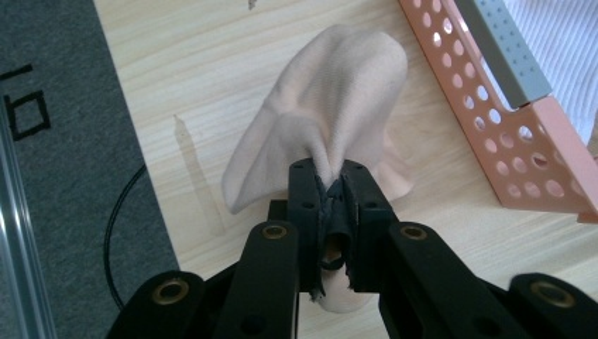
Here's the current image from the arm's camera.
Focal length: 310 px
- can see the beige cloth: true
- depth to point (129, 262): 32.3 inches
